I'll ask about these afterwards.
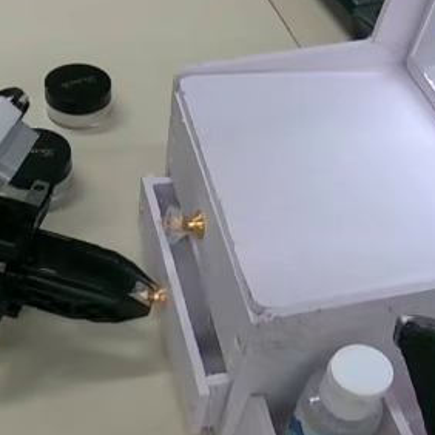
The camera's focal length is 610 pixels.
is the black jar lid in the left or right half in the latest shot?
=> left
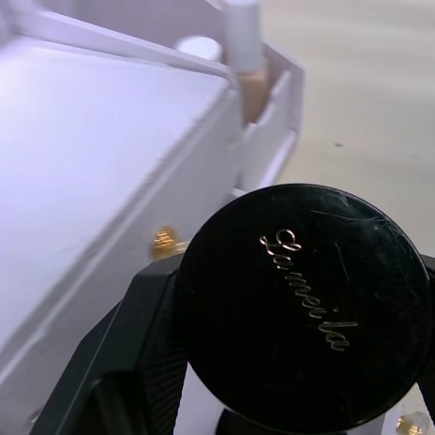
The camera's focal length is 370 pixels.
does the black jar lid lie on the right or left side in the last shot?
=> right
